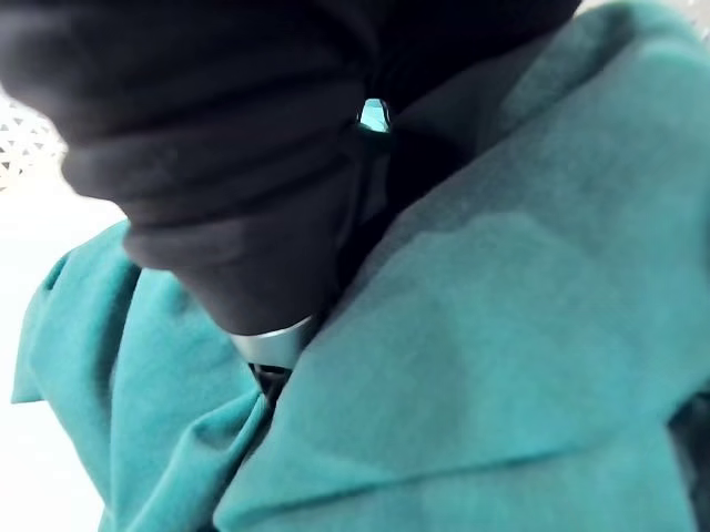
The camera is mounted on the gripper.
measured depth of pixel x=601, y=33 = 6.3 centimetres.
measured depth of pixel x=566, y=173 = 6.0 centimetres.
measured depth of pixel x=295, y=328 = 7.2 centimetres.
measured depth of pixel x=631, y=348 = 5.8 centimetres.
